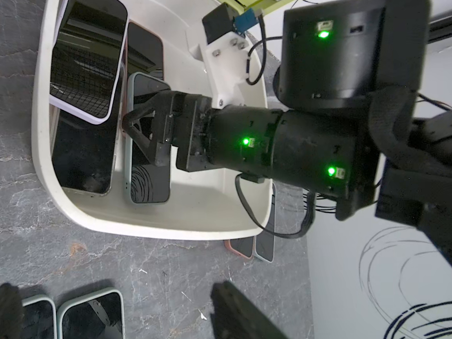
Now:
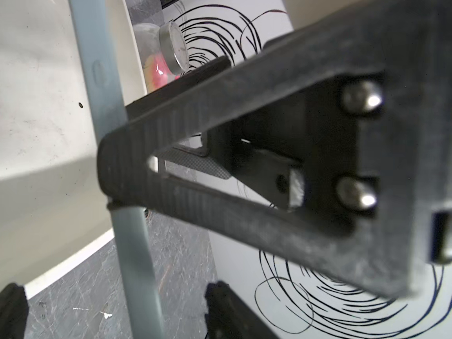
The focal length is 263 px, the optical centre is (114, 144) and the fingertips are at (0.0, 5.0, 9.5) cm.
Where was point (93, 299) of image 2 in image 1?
[196, 296]
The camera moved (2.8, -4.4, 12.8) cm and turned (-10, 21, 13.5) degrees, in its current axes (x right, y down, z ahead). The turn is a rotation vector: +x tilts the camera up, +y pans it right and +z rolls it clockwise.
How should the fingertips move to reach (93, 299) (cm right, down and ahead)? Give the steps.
In image 1: (196, 296)
Lens distortion: small
With the camera's turn undone = (196, 296) rotated by (10, -21, -13.5) degrees = (119, 224)
Parallax in y = 224 - 299 = -75 px
Pixels from centre = 224 - 144 = 80 px
Depth = (focal length * move down - pixels from centre * move ahead) / parallax = (263 * (-4.4) - 80 * 12.8) / (-75) = (-1157.2 - 1024) / (-75) = -2181.2 / (-75) = 29.1 cm
Right of the camera: about -2.3 cm
Down from the camera: about 16.1 cm
Offset = (right, down, depth) - fingertips = (-2.3, 16.1, 29.1) - (0.0, 5.0, 9.5) = (-2.3, 11.1, 19.6) cm
Would the fingertips close on that exact spot? no
